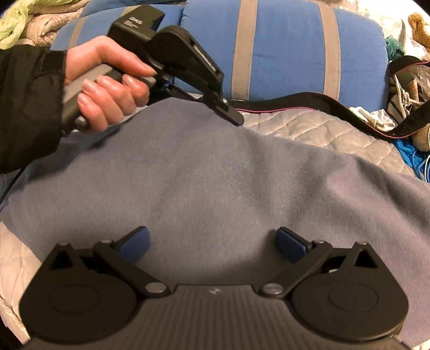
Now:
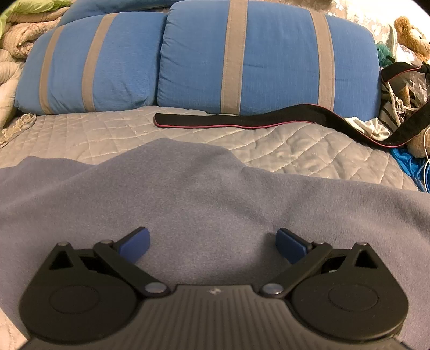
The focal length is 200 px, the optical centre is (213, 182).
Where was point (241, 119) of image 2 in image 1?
[248, 104]
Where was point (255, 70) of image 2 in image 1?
[264, 61]
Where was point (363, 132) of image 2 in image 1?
[367, 121]
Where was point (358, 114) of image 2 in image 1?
[363, 105]
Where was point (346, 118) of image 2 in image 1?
[350, 108]
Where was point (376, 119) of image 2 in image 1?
[382, 110]
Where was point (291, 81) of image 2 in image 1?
[297, 72]
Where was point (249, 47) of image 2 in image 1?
[258, 40]
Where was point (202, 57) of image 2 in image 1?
[215, 48]
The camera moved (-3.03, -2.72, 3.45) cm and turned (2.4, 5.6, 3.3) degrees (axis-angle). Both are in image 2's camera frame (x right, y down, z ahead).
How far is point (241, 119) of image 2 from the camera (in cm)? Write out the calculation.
Match in image 1: (248, 104)
Lens distortion: too large to triangulate
Depth by eye ≈ 38.9 cm
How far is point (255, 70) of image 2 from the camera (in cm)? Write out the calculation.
Match in image 1: (264, 61)
Lens distortion: too large to triangulate
Depth by eye ≈ 38.5 cm
